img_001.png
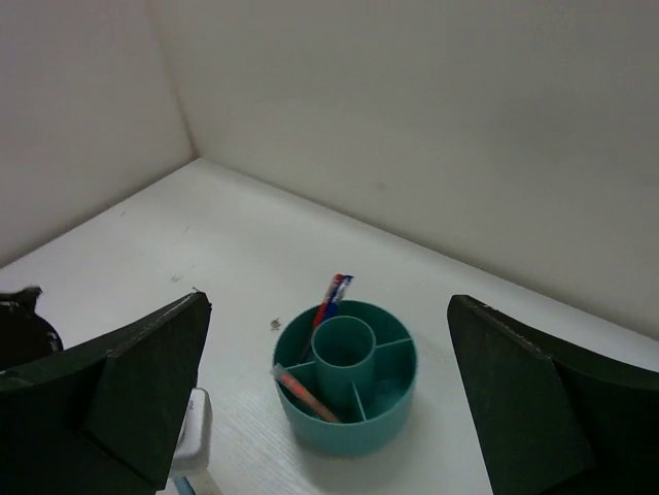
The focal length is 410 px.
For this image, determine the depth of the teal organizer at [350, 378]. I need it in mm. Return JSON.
{"result_mm": 388}
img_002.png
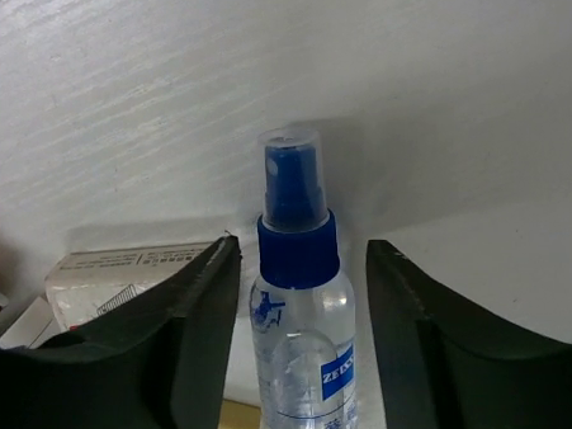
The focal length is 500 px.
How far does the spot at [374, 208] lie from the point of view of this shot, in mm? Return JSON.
{"result_mm": 153}
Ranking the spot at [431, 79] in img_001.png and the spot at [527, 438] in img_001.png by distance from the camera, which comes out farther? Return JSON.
{"result": "spot at [431, 79] in img_001.png"}
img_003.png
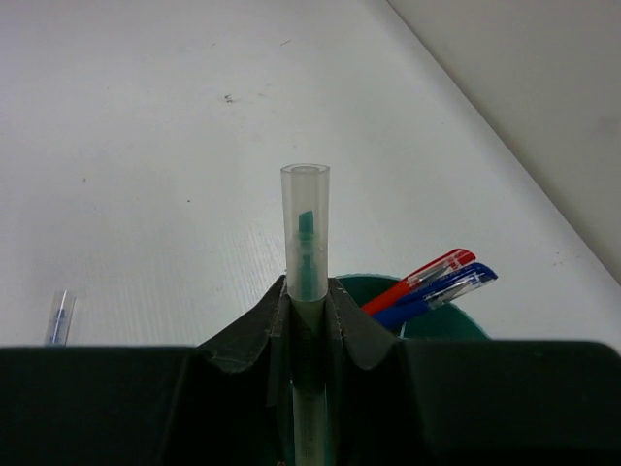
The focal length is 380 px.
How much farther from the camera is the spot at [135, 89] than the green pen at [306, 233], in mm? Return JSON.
{"result_mm": 303}
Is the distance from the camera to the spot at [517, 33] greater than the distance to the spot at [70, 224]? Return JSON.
{"result": true}
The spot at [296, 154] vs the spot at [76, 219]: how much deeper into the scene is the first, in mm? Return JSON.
{"result_mm": 71}
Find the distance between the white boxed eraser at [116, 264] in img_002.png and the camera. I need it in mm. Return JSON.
{"result_mm": 161}
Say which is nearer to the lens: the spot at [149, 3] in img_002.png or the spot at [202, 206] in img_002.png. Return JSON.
{"result": "spot at [149, 3] in img_002.png"}
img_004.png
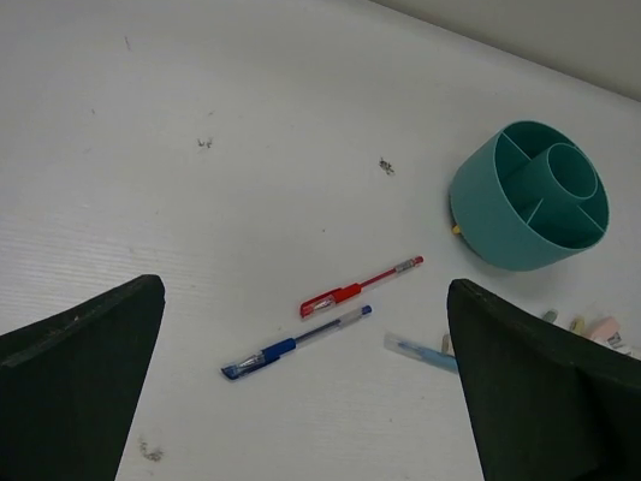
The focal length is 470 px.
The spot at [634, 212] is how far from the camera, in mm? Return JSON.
{"result_mm": 658}
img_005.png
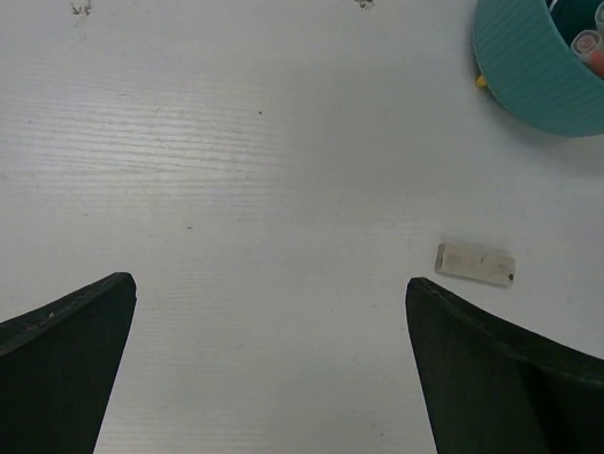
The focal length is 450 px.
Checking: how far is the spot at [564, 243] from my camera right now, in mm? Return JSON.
{"result_mm": 339}
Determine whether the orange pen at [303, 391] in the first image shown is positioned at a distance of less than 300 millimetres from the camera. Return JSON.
{"result": false}
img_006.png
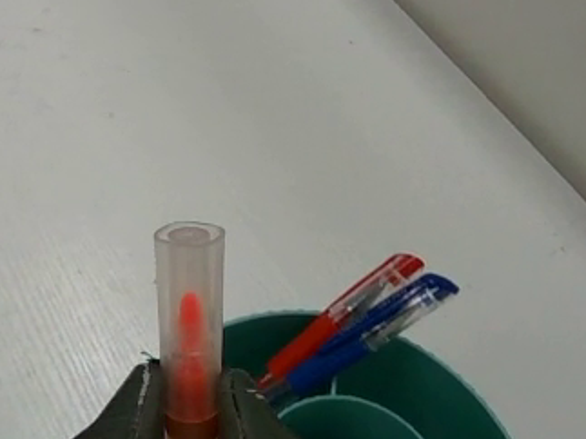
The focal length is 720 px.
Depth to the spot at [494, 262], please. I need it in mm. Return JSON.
{"result_mm": 429}
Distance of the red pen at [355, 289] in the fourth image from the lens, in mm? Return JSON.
{"result_mm": 445}
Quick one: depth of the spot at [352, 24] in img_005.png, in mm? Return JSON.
{"result_mm": 331}
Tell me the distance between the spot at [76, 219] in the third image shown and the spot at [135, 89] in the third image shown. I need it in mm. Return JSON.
{"result_mm": 170}
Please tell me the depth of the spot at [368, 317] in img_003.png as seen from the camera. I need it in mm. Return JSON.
{"result_mm": 99}
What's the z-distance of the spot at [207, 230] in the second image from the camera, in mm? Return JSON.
{"result_mm": 161}
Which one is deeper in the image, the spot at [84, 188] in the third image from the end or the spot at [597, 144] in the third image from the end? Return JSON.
{"result": "spot at [597, 144] in the third image from the end"}
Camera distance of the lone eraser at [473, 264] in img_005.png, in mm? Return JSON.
{"result_mm": 317}
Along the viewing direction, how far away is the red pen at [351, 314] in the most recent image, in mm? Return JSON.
{"result_mm": 256}
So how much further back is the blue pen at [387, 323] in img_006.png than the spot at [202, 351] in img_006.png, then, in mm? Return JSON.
{"result_mm": 110}
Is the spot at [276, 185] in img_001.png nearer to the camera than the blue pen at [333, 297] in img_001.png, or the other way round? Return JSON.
{"result": "blue pen at [333, 297] in img_001.png"}
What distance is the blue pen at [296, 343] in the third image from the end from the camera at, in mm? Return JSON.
{"result_mm": 408}
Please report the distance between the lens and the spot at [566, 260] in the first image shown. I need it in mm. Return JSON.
{"result_mm": 530}
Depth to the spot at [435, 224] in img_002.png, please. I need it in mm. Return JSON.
{"result_mm": 155}
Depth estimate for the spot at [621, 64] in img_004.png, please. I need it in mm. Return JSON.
{"result_mm": 712}
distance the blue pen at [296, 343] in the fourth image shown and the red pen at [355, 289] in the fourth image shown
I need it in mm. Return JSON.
{"result_mm": 78}
